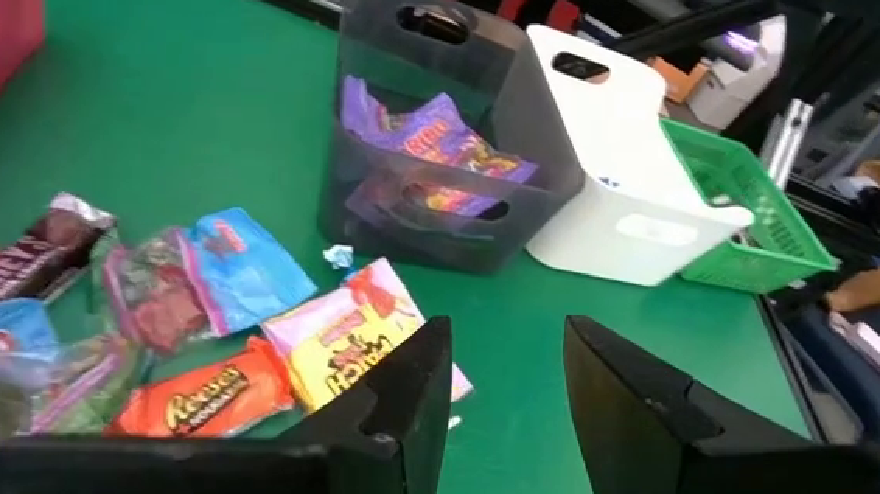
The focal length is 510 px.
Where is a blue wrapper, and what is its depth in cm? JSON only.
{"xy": [251, 283], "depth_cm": 24.2}
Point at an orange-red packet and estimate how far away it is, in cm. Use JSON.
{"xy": [210, 403], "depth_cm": 19.4}
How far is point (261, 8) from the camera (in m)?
0.417
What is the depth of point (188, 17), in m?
0.374
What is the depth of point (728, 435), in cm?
5.7
